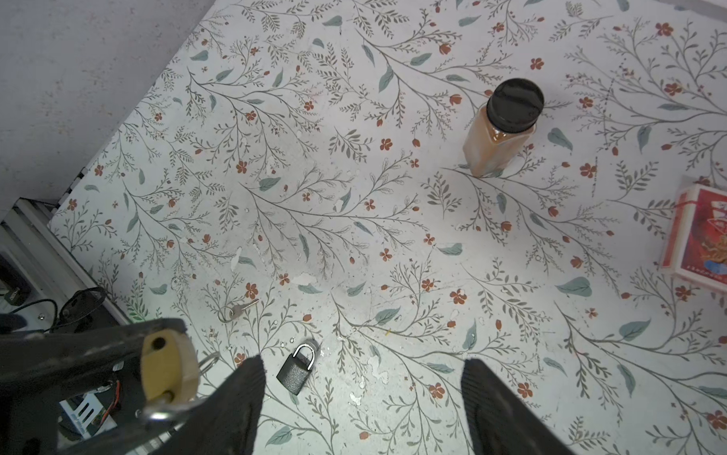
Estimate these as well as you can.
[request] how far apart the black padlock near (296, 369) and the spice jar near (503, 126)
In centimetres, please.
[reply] ~31.6 centimeters.
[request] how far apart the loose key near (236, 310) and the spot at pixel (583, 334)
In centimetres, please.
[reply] ~39.5 centimeters.
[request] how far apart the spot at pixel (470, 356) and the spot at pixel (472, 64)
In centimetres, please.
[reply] ~34.0 centimeters.
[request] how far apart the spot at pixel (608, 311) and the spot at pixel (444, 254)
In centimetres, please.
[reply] ~17.1 centimeters.
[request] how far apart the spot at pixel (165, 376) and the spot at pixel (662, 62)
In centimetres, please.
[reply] ~52.9 centimeters.
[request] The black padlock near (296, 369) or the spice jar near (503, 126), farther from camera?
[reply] The black padlock.
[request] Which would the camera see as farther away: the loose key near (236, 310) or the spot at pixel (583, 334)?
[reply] The loose key near (236, 310).
